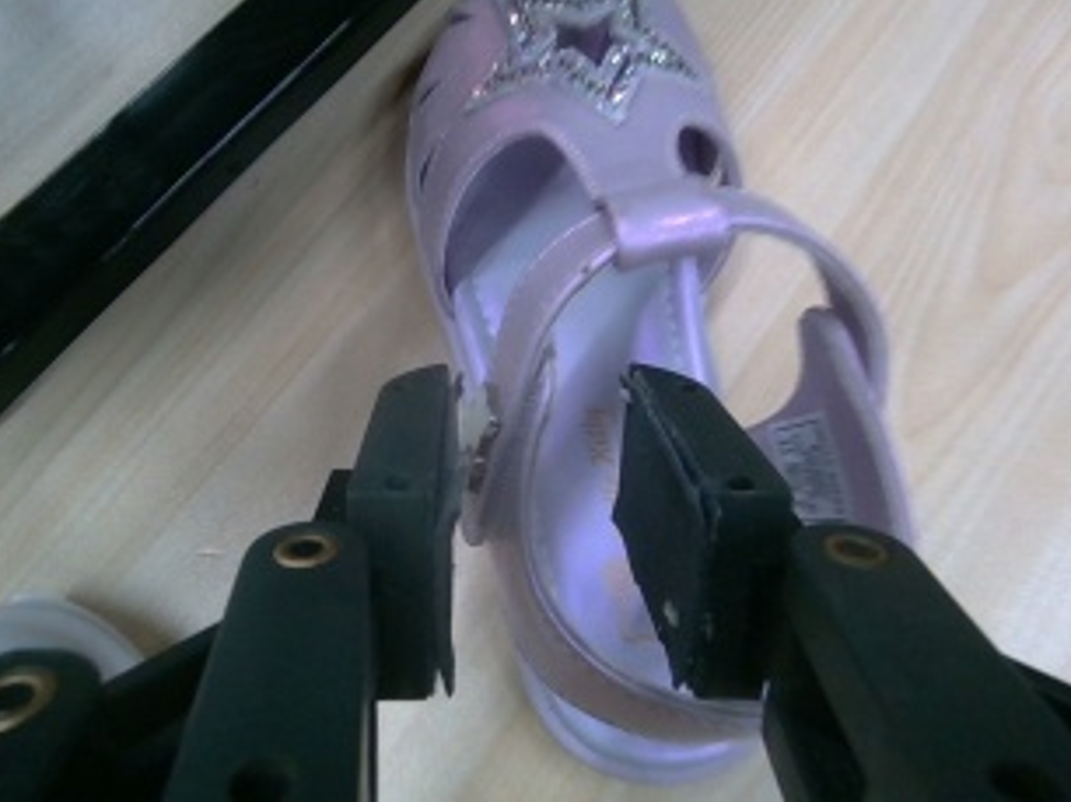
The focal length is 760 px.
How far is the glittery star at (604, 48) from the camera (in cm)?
14.8
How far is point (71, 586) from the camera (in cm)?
16.2
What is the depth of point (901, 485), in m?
0.103
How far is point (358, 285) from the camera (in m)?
0.184
